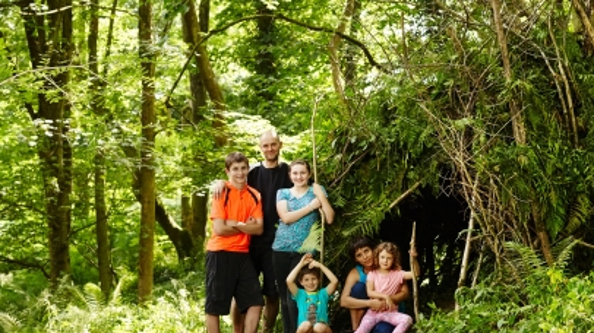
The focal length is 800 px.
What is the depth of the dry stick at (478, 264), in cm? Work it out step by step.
Edge pixels: (484, 241), (472, 288)
Actual size ≈ 38.7 cm
Size in pixels = √((484 - 472)² + (288 - 241)²) = 49 px
Depth = focal length · actual size / size in pixels = 800 · 38.7 / 49 = 631.8 cm
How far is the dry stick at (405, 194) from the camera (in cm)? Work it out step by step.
Edge pixels: (386, 210), (421, 181)
Actual size ≈ 38.4 cm
Size in pixels = √((421 - 386)² + (210 - 181)²) = 45 px
Depth = focal length · actual size / size in pixels = 800 · 38.4 / 45 = 682.7 cm
